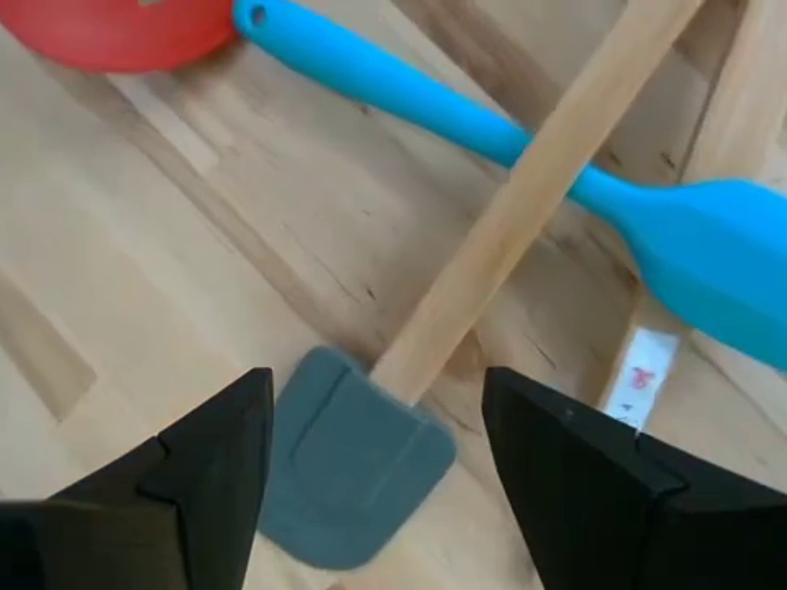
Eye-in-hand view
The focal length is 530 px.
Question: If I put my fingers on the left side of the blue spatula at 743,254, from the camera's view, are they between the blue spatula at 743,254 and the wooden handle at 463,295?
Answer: yes

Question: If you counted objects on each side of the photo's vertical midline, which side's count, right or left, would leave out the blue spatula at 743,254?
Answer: left

